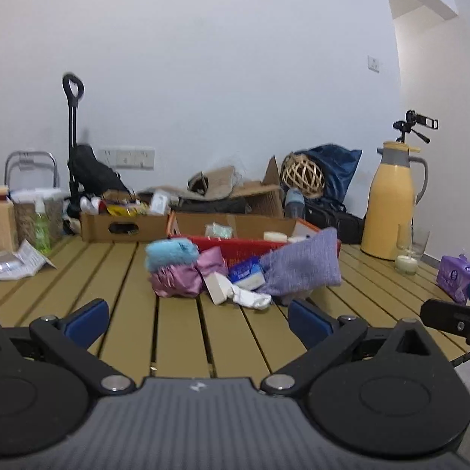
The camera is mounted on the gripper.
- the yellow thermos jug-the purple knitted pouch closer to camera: purple knitted pouch
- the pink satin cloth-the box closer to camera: pink satin cloth
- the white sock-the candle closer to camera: white sock
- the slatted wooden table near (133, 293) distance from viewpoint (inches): 16.4
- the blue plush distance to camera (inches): 16.6
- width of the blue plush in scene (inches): 1.6
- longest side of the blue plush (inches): 3.2
